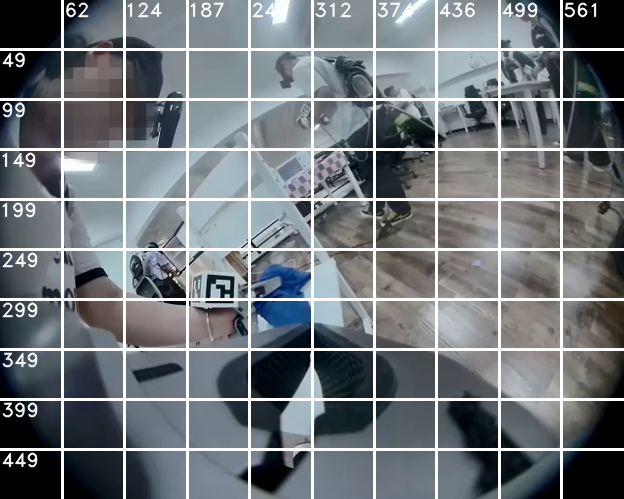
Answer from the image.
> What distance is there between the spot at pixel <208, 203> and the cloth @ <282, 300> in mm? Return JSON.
{"value_mm": 361}
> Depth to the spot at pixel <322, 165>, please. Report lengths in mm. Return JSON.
{"value_mm": 1535}
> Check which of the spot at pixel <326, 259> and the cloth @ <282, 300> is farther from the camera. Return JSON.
{"value": "spot at pixel <326, 259>"}
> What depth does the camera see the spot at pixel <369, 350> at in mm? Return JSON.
{"value_mm": 66}
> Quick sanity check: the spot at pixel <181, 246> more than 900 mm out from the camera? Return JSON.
{"value": true}
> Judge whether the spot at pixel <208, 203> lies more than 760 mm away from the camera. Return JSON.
{"value": false}
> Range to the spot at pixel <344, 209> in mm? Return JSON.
{"value_mm": 2181}
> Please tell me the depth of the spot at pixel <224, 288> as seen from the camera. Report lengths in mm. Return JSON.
{"value_mm": 238}
